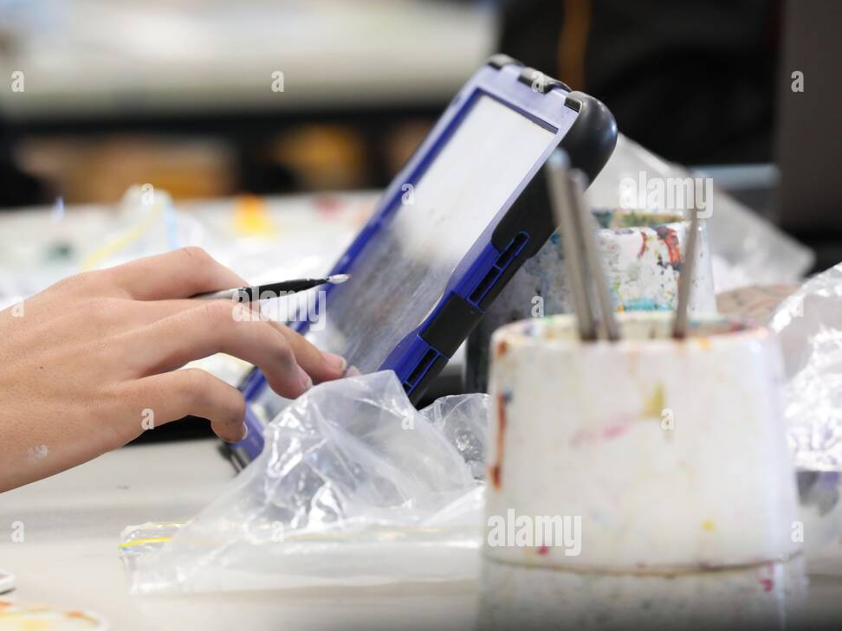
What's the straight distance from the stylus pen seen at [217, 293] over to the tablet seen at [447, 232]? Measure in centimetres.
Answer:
9.8 centimeters
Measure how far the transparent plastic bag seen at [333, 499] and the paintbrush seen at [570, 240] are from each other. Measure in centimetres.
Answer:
18.9 centimeters
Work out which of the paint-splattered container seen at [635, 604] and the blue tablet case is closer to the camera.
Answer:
The paint-splattered container
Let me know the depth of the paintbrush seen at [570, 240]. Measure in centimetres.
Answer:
64.8 centimeters
